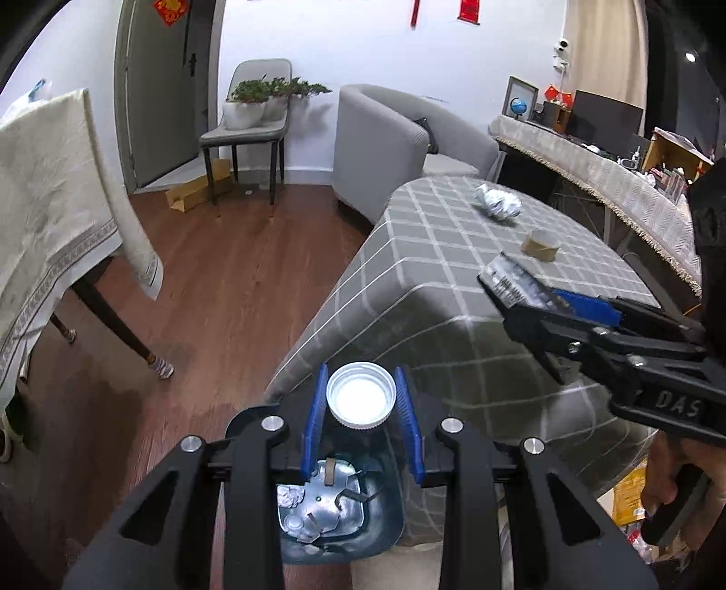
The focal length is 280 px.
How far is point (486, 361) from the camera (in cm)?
16.3
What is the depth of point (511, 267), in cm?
12.2
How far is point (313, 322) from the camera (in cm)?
30.8
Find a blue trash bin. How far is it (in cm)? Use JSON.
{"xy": [386, 522], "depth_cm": 42.7}
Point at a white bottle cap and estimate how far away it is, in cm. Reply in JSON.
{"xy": [361, 400], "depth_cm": 12.1}
